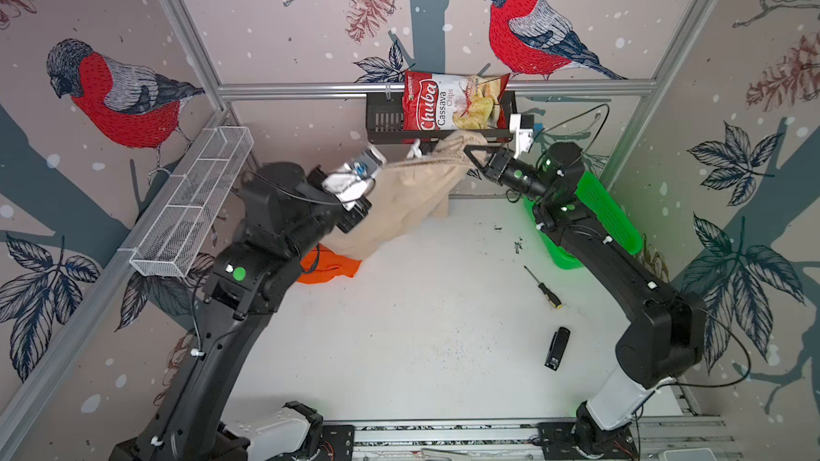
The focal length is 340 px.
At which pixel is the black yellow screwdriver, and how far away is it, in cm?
(552, 300), 95.9 cm
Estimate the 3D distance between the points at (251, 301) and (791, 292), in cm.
89.1
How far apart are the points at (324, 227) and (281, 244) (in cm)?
7.1
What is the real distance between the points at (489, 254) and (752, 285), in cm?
59.2
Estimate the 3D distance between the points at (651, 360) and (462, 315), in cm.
52.5
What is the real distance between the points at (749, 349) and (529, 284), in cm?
46.8
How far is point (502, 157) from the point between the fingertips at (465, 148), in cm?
9.8
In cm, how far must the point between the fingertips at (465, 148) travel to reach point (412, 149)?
13.1
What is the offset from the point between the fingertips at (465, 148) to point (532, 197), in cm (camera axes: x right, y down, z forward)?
12.0, 10.9, -5.7
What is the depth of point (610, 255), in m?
0.535
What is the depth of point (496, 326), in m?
0.915
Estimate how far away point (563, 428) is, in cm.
76.0
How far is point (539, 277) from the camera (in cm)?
101.1
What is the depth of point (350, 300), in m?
0.981
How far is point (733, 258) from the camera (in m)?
0.732
